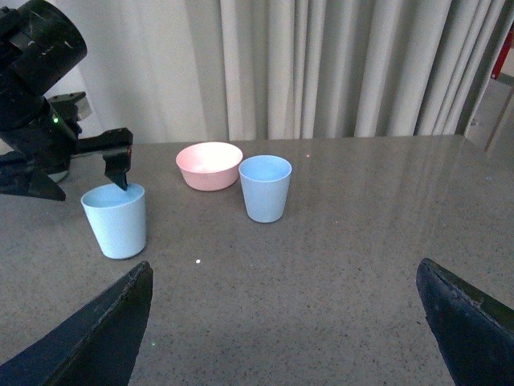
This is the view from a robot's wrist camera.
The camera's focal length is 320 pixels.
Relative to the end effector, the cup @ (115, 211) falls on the left.
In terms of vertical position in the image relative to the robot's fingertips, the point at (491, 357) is further down.
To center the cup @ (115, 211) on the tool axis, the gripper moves 17 cm left and 13 cm down.
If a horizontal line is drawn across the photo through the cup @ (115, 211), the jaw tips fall below it.
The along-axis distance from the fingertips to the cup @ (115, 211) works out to 24 cm.
